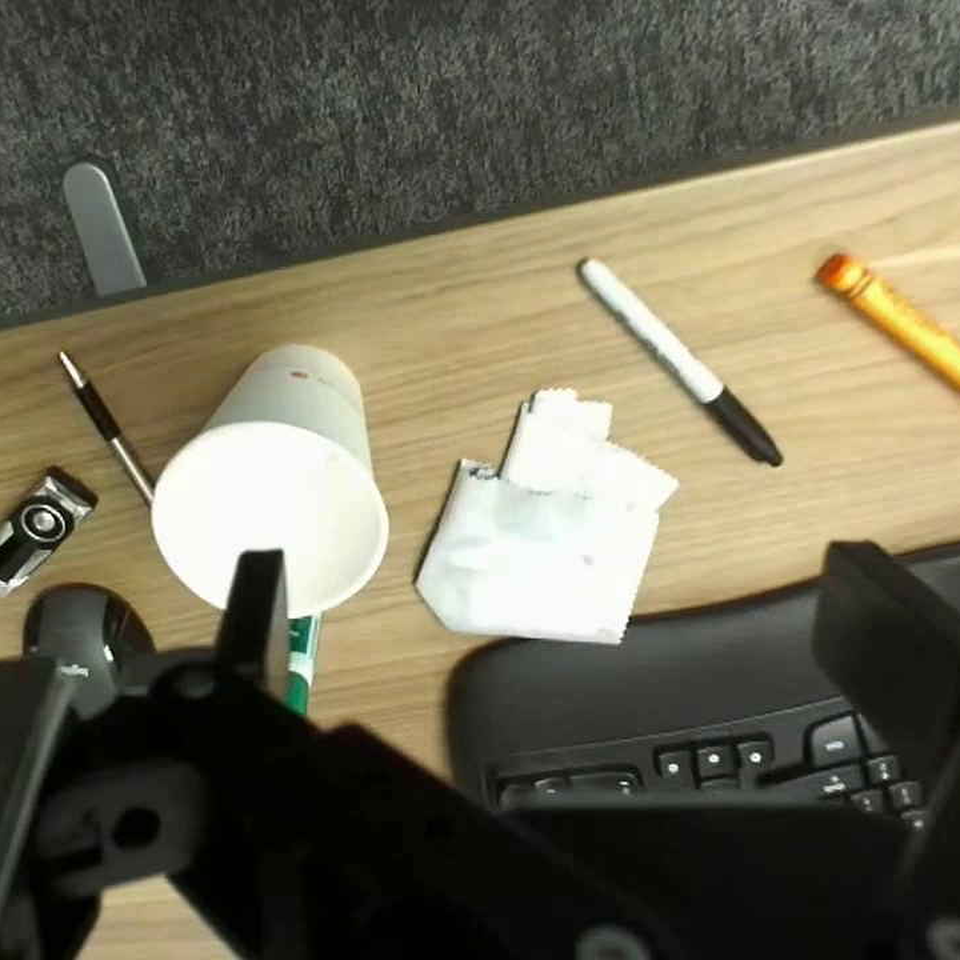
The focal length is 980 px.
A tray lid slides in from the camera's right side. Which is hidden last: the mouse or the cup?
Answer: the mouse
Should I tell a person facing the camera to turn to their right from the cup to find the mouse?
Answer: yes
